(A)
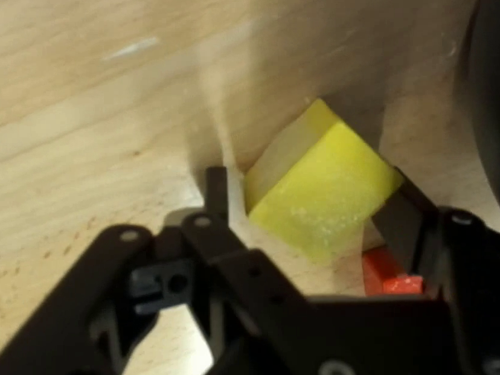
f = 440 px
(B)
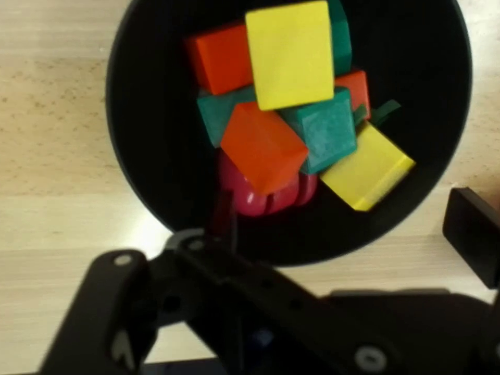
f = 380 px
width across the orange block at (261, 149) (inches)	1.7
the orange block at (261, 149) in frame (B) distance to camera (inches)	6.9
